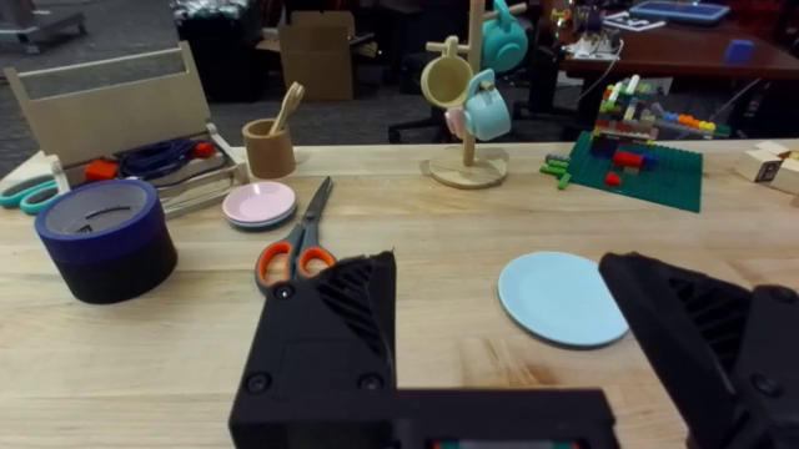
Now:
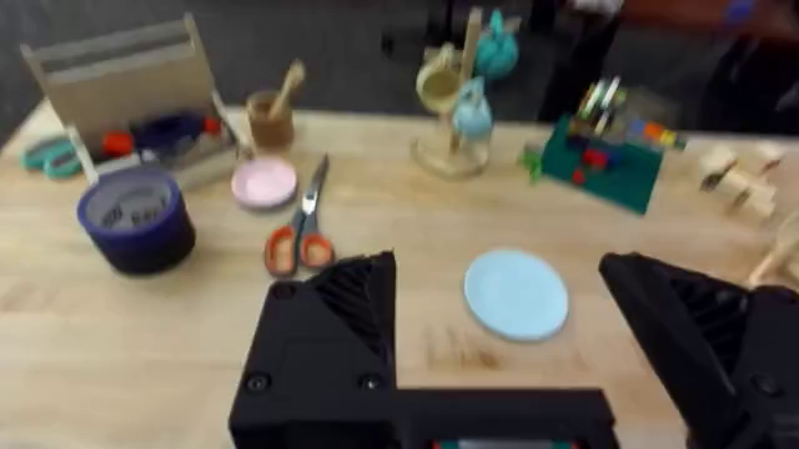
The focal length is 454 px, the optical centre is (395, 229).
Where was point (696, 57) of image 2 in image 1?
hidden
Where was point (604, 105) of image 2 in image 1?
[629, 92]
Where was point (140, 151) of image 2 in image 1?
[124, 177]
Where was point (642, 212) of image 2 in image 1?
[695, 208]
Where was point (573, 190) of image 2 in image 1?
[609, 192]
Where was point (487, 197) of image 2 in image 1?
[512, 204]
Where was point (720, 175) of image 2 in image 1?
[778, 162]
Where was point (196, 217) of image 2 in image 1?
[180, 241]
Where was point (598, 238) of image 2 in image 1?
[649, 236]
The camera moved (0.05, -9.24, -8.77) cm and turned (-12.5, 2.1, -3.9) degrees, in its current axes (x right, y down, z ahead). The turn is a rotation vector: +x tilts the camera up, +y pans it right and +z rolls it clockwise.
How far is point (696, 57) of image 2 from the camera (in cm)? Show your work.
Match in image 1: hidden, so can't triangulate
Depth by eye ≈ 264.8 cm
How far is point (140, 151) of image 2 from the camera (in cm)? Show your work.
Match in image 1: (124, 177)
Lens distortion: small
Without the rotation = (124, 177) rotated by (12.5, -2.1, 3.9) degrees = (93, 49)
Disparity in y = 49 − 151 = -102 px
Pixels from centre = 49 − 229 = -180 px
Depth = (focal length × move down − pixels from centre × move ahead) ÷ disparity = (454 × (-9.24) − (-180) × (-8.77)) ÷ (-102) = (-4194.96 − 1578.6) ÷ (-102) = -5773.56 ÷ (-102) = 56.6 cm
